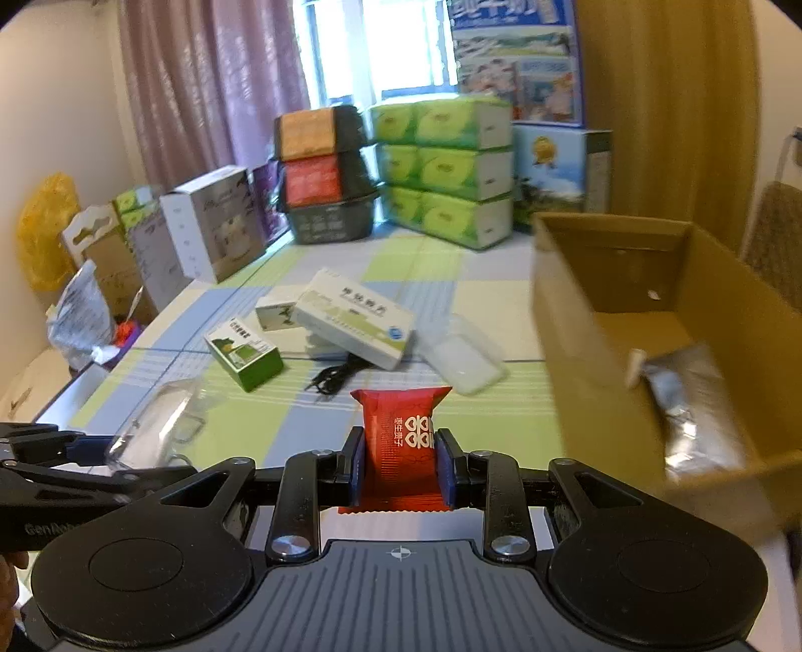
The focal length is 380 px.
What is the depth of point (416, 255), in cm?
61.2
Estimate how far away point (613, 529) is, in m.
0.06
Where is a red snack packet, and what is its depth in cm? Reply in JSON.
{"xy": [399, 481], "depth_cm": 13.1}
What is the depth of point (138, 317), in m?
1.08
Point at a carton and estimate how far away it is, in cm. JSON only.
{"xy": [213, 222], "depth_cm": 57.6}
